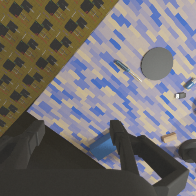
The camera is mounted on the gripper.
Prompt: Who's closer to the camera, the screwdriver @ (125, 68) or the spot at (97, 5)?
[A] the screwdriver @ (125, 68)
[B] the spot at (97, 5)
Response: A

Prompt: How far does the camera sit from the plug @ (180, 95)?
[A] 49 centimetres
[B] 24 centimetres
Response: A

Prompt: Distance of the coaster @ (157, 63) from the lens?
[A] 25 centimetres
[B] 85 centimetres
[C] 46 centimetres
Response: C

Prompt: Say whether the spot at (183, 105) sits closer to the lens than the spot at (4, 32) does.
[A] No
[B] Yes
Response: B

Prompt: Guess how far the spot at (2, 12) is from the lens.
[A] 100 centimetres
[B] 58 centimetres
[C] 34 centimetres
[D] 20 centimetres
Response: A

